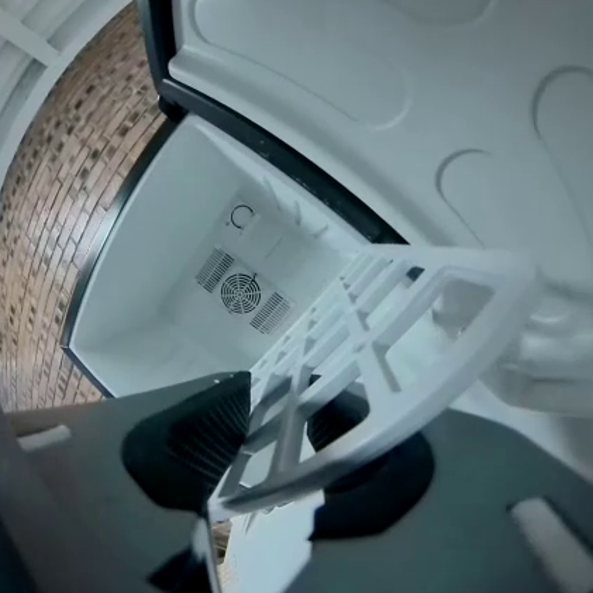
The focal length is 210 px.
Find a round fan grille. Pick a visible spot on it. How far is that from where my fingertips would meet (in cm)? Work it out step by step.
Where the fingertips would meet: at (267, 373), depth ~ 10.7 cm
Round fan grille: at (241, 295), depth ~ 41.7 cm
Forward = object depth - fingertip depth = 41.7 - 10.7 = 31.0 cm
Right of the fingertips ~ -7.2 cm
Down from the fingertips ~ -0.9 cm
Distance = sqrt(forward**2 + right**2 + down**2) = sqrt(31.0**2 + (-7.2)**2 + (-0.9)**2) = 31.8 cm
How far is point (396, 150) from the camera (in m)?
0.093
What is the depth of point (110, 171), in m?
0.547
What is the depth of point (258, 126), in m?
0.125
